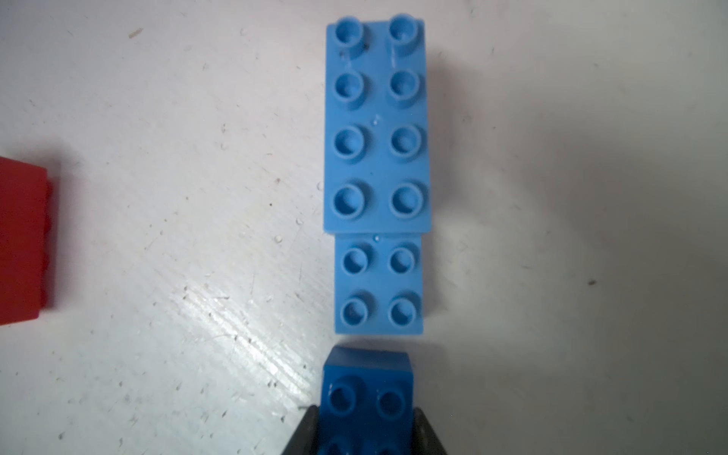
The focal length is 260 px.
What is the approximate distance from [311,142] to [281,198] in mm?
24

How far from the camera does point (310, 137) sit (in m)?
0.10

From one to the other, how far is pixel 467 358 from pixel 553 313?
0.04m

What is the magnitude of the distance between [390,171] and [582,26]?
0.303 ft

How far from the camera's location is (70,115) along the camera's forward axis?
0.10 meters

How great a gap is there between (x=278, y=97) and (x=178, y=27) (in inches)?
1.89

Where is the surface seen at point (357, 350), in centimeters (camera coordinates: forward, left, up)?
(9.8, 0.3, -4.4)

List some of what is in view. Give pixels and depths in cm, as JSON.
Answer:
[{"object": "darker blue brick", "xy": [367, 387], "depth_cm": 7.9}]

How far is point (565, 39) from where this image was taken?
0.09 m

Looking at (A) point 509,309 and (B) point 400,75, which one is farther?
(A) point 509,309

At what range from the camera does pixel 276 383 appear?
0.344 feet

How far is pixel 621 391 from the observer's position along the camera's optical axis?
3.85 inches

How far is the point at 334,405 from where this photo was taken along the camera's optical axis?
7.8 centimetres

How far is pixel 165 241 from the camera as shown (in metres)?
0.10

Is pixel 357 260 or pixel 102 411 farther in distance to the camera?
pixel 102 411

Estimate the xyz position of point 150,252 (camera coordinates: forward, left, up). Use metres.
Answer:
(0.105, 0.088, -0.010)

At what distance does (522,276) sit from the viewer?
0.322 feet
